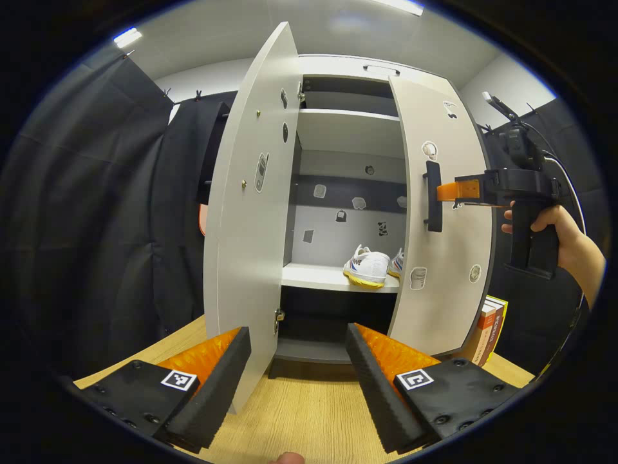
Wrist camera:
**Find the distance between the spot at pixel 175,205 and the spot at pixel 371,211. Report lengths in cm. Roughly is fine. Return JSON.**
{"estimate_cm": 87}

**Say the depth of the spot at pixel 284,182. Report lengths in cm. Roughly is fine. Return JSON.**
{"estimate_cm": 38}

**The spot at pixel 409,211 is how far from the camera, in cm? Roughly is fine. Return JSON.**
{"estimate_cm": 36}

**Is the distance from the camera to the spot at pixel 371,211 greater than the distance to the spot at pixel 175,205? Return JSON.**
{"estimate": false}

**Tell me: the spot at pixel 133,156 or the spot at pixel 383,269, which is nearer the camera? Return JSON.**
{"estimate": "spot at pixel 383,269"}

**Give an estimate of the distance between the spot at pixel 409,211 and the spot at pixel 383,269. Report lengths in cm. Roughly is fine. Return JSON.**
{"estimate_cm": 13}

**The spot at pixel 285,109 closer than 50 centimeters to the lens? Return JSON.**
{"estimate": true}

